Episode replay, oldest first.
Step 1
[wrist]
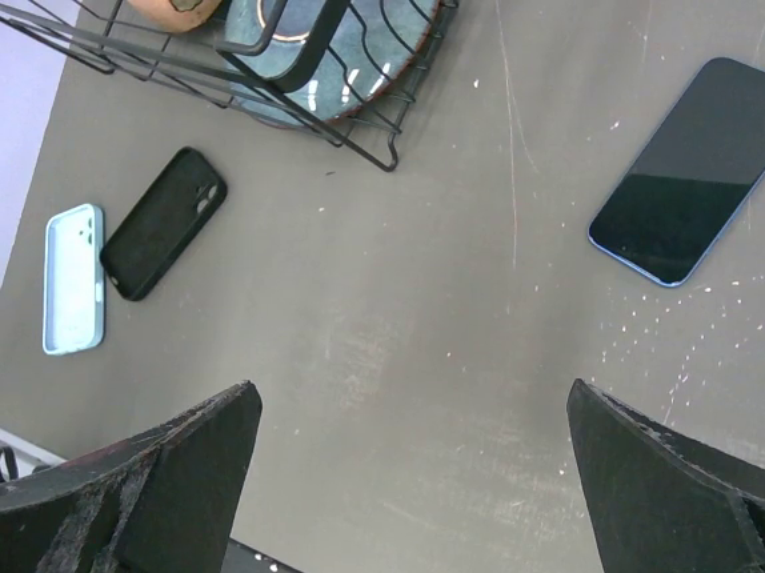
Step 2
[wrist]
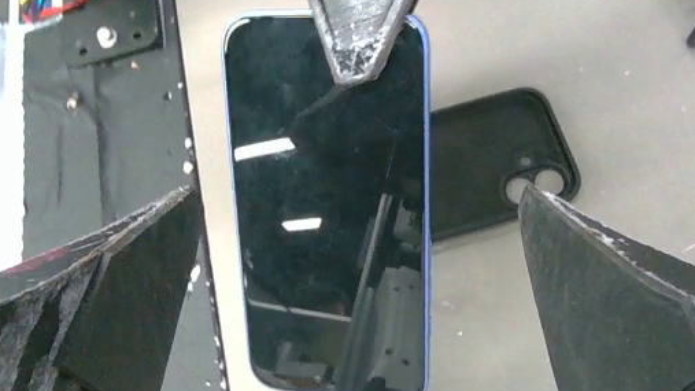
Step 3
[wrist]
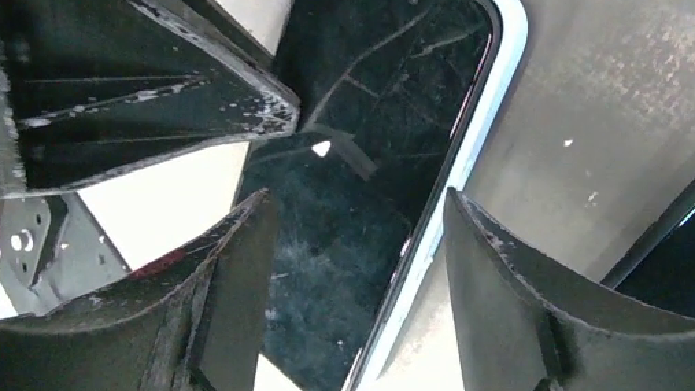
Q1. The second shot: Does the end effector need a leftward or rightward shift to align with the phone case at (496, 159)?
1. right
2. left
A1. 1. right

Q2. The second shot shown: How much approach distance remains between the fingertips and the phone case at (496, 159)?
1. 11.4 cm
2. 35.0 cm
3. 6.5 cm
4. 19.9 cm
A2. 1. 11.4 cm

